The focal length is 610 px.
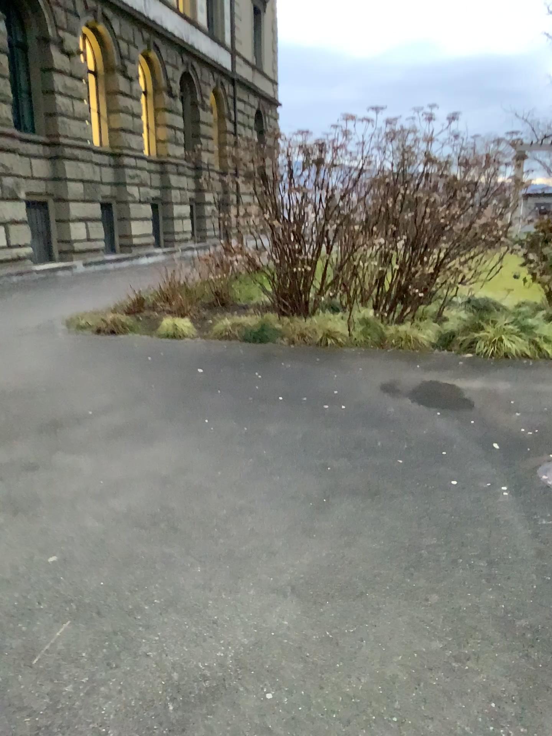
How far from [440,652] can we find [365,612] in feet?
1.06

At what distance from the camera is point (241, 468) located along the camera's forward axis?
375 centimetres

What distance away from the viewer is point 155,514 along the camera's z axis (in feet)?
10.3

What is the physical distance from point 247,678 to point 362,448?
7.28 ft

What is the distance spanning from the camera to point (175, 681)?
2.02 m

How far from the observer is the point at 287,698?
195cm

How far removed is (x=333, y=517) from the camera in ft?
10.4

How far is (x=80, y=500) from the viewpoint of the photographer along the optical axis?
3.26 meters

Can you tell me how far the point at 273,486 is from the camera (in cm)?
353

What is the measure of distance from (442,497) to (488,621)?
1077 millimetres

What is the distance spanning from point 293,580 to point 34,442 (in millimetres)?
2244

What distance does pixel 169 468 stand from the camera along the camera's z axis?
12.1 ft

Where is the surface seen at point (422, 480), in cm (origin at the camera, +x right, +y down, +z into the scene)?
(88, 72, 363)

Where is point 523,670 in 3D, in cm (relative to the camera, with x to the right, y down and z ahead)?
(86, 107, 211)

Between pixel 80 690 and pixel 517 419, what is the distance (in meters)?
3.66

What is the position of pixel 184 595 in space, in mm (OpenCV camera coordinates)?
(-370, 959, 2482)

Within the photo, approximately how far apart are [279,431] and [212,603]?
2007 mm

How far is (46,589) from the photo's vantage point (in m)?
2.49
